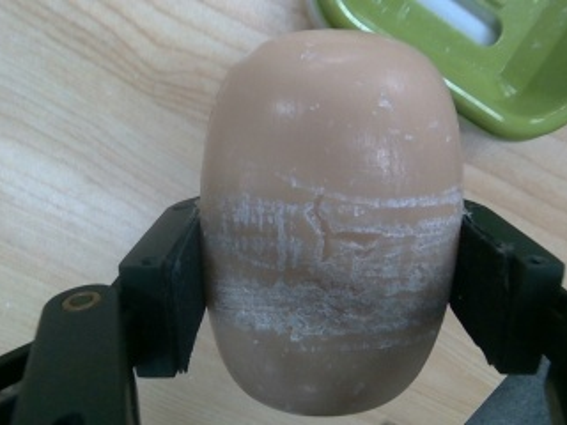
[INFO] the green soap dish seen at (493,54) observed depth: 13.1 centimetres
[INFO] the point at (302,262) observed depth: 7.3 centimetres
[INFO] the point at (284,367) observed depth: 8.1 centimetres
[INFO] the point at (426,238) observed depth: 7.4 centimetres
[INFO] the point at (204,402) observed depth: 18.7 centimetres
[INFO] the point at (307,176) observed depth: 6.9 centimetres
[INFO] the point at (454,282)–the green soap dish seen at (493,54) distance: 8.9 centimetres
[INFO] the point at (396,52) z-depth: 7.2 centimetres
